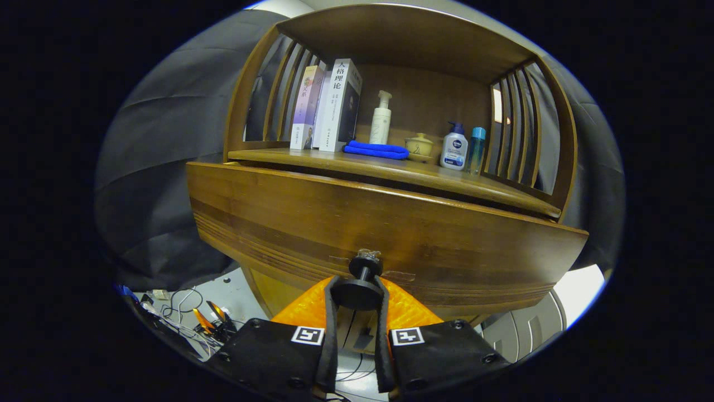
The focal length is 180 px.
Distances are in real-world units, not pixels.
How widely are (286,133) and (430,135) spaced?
39.4 centimetres

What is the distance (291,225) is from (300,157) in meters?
0.11

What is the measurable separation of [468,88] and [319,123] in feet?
1.58

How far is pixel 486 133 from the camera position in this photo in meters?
0.41

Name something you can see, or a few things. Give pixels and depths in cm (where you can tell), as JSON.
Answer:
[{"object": "countertop", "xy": [391, 167], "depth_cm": 20.6}, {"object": "black knob", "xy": [363, 274]}, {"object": "drawer", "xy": [384, 234], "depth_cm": 13.9}]

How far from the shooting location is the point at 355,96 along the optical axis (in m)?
0.40

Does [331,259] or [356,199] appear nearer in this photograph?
[356,199]

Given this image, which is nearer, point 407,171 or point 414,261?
point 414,261

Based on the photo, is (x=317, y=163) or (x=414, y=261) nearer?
(x=414, y=261)

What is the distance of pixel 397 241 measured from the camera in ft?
0.46

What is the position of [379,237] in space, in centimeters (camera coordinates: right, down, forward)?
(1.5, 2.6, 14.1)

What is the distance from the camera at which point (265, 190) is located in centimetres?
15.2

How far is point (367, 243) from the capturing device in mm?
146

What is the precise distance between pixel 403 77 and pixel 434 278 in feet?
1.99

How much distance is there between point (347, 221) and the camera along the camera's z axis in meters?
0.14

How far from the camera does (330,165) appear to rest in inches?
7.96

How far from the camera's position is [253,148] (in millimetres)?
297

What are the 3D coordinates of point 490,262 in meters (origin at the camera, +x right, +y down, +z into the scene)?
(0.118, 0.057, 0.129)
